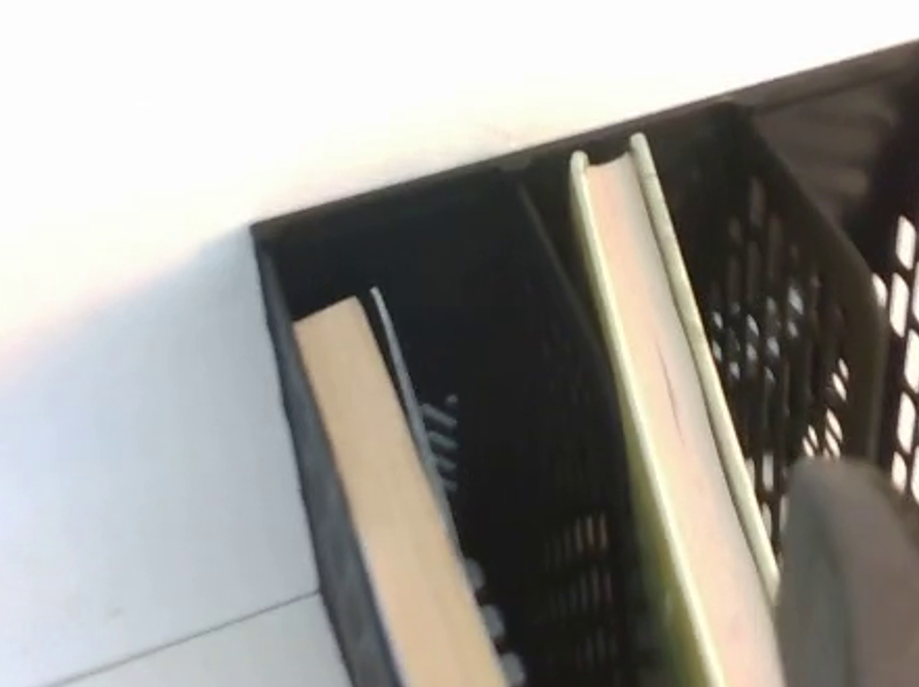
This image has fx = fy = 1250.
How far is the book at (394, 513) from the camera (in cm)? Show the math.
True size ≈ 2.5 cm
Edge pixels: (355, 527), (438, 498)
Size in pixels = √((438 - 355)² + (527 - 498)²) = 88 px
Depth = focal length · true size / size in pixels = 1250 · 2.5 / 88 = 35.5 cm
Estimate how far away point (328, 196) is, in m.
0.442
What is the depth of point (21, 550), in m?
0.542
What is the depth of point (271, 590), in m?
0.635
